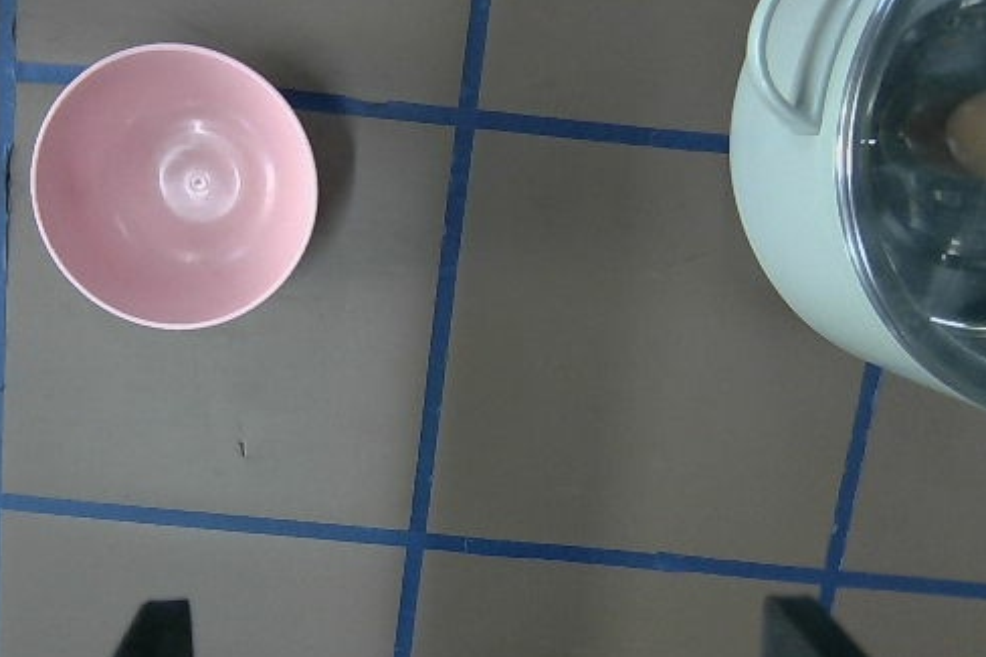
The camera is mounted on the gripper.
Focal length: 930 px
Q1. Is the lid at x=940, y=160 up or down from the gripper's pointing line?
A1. It's up.

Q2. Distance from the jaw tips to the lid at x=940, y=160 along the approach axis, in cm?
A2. Roughly 29.3 cm ahead of the tips.

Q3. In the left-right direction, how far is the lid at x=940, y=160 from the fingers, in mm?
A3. 245 mm right or so.

